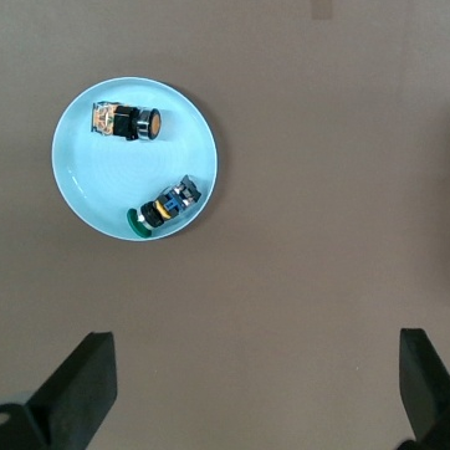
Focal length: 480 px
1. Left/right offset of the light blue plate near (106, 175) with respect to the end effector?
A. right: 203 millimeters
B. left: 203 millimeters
B.
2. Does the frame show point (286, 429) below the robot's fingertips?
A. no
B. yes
B.
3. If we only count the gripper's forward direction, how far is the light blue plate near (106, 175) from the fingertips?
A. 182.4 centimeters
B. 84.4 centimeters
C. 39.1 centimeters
C.
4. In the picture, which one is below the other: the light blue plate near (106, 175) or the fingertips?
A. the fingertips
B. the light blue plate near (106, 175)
A.
